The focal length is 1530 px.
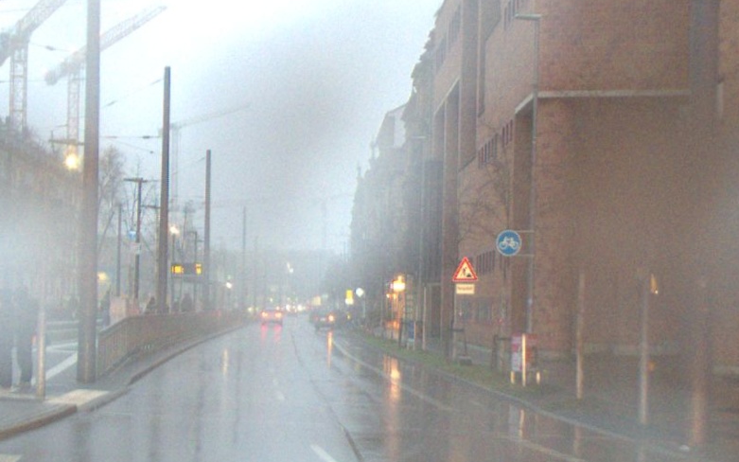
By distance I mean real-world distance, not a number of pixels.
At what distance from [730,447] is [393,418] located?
28.4m

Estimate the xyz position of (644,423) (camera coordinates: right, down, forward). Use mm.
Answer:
(4505, 3021, 25379)

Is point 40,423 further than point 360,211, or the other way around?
point 360,211

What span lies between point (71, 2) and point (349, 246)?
3243 centimetres

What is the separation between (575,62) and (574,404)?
22.6 m

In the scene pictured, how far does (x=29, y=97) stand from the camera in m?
17.4

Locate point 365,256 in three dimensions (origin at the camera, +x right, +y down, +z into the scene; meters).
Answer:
(-0.15, 0.78, 49.73)

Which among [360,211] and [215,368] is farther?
[360,211]

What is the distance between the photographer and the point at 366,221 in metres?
49.7

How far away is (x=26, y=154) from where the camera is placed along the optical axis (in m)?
17.4

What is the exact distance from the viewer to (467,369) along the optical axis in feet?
157

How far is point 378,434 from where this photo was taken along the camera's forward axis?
4928cm

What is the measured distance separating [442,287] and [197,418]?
32.2 meters

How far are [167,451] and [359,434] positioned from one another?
105ft

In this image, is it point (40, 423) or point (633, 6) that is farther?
point (633, 6)

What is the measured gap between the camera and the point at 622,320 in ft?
178

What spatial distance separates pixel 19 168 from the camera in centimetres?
1736

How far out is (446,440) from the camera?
162 ft

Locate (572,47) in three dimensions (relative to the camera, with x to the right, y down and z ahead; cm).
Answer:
(669, -576, 5151)

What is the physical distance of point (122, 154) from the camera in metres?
17.8

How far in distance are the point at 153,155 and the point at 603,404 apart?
50.8 feet
